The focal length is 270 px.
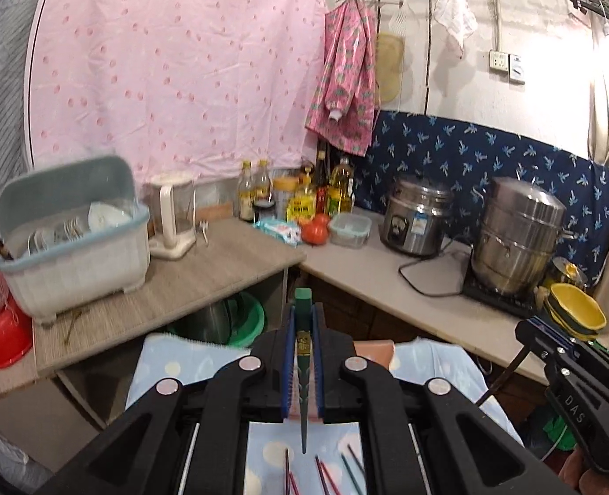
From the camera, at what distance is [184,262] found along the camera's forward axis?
0.729 metres

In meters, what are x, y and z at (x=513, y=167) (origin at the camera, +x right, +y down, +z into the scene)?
(0.820, -0.307, 0.794)

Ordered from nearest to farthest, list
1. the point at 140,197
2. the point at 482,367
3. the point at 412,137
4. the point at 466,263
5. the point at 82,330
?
the point at 82,330
the point at 482,367
the point at 140,197
the point at 466,263
the point at 412,137

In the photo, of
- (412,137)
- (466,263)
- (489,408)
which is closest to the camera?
(489,408)

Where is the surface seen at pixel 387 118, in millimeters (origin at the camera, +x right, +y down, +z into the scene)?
(383, -587, 1097)

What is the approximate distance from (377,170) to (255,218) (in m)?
0.638

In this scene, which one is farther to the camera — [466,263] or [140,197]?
[466,263]

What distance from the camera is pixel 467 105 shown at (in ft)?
3.034

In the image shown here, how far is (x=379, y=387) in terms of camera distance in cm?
6.4

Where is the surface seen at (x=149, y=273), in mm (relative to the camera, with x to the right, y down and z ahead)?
(-420, 73, 650)

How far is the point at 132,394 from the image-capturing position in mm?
377

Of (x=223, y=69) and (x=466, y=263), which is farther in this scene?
(x=466, y=263)

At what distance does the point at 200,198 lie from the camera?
947mm

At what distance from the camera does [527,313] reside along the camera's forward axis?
23.43 inches

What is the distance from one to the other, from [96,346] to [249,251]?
1.741 feet

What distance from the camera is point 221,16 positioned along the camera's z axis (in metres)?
0.639

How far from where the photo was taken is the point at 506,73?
73.9 centimetres

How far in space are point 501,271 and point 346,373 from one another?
0.794m

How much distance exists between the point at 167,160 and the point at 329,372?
87.8 centimetres

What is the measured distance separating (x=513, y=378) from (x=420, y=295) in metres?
0.427

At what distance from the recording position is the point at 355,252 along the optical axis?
942 millimetres

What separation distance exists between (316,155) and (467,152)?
26.98 inches

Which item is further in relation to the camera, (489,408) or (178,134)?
(178,134)
